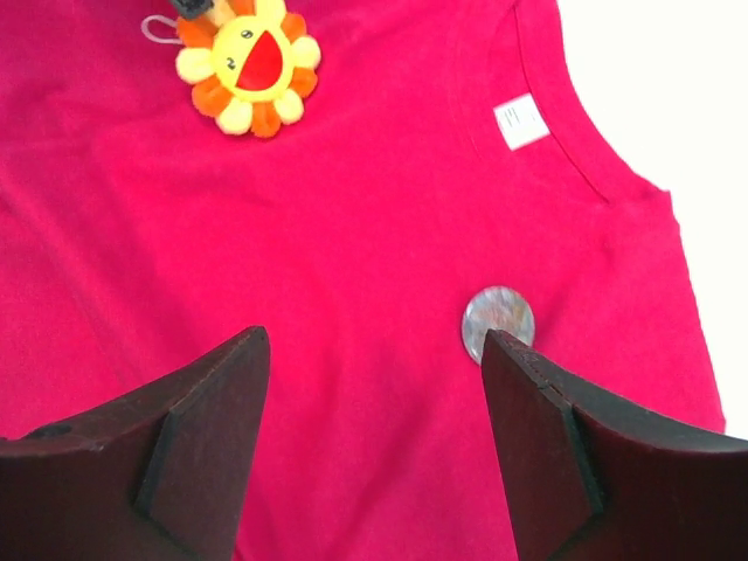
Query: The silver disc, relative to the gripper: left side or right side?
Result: right
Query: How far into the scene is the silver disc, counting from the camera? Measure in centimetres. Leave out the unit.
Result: 27.9
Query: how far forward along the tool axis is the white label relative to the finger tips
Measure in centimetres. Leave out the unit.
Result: 17.4
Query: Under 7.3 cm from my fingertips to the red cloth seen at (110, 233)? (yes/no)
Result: No.
